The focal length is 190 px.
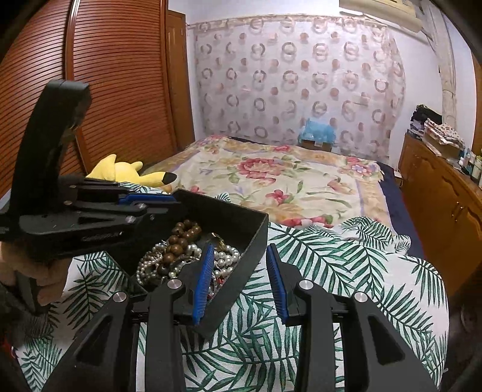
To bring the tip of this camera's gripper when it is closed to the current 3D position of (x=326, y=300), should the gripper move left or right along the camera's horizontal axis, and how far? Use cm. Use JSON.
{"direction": "right", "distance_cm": 3.7}

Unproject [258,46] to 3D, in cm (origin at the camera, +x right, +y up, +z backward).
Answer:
(19.6, 163.0, -141.0)

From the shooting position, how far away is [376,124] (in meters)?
1.356

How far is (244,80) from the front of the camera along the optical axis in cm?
169.6

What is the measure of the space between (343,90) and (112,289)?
2.073 metres

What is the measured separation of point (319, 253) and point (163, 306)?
193 mm

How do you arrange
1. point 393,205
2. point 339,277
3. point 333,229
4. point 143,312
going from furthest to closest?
point 393,205 > point 333,229 > point 339,277 > point 143,312

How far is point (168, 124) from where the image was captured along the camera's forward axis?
1192mm

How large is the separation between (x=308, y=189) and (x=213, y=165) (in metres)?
0.583

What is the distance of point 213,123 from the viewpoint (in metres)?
2.146

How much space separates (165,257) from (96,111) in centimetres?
98.6

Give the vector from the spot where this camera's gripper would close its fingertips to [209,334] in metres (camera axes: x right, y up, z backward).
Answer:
(-0.027, -0.077, -0.002)

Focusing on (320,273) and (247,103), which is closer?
(320,273)

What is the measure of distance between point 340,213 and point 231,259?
0.645 metres

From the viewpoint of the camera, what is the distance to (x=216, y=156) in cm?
122.0

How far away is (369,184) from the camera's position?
0.866 meters

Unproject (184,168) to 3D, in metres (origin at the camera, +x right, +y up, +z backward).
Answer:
(-0.312, 0.200, -1.011)

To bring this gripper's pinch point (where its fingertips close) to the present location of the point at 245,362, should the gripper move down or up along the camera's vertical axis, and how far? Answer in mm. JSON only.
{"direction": "down", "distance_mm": 100}

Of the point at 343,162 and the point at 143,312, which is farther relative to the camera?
the point at 343,162

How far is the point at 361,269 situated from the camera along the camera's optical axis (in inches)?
7.00

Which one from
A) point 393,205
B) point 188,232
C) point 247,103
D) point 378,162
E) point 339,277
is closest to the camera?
point 339,277

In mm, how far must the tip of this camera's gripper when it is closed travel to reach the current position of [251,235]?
76

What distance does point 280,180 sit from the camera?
3.027ft

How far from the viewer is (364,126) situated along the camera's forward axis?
1.439 metres

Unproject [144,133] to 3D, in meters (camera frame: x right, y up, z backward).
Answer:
(-0.614, 0.452, -1.023)

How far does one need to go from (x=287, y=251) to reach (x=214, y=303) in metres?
0.121

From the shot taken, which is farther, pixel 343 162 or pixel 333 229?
pixel 343 162
